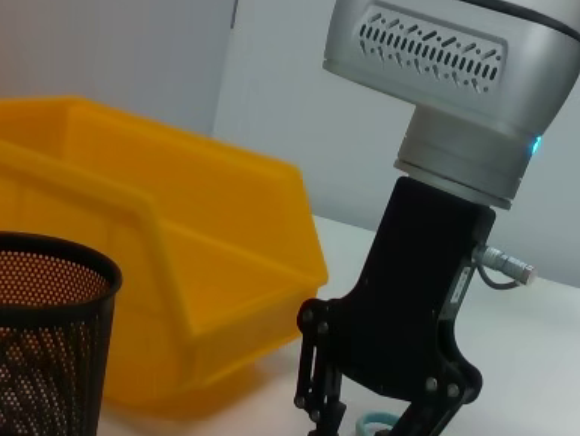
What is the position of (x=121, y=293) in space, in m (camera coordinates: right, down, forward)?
(-0.084, 0.038, 0.461)

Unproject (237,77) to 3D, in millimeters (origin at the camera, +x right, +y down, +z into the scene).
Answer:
(-54, -144, 938)

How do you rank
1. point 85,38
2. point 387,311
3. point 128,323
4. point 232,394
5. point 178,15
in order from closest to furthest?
point 387,311, point 128,323, point 232,394, point 85,38, point 178,15

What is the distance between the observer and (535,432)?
0.545 meters

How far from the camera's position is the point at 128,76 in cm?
76.8

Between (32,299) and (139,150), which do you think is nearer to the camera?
(32,299)

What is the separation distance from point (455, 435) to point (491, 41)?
25.4cm

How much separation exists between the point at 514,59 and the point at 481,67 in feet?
0.043

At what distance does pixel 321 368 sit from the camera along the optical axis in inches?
16.84

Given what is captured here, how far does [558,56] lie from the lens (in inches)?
13.97

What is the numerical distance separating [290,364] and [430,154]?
0.757 ft

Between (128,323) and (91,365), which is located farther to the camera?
(128,323)

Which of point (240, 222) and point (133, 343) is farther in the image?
point (240, 222)

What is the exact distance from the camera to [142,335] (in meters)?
0.458

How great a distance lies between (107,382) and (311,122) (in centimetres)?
49.1

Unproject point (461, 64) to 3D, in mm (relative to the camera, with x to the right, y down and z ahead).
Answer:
(68, -61, 363)

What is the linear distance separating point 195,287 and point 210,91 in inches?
14.88

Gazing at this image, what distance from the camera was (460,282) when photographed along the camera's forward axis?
0.398 m

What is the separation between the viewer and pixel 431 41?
36.8 cm

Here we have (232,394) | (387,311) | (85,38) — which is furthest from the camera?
(85,38)

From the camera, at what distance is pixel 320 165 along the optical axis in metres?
0.928

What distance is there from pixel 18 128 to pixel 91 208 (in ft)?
0.519

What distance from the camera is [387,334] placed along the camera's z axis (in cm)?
40.6
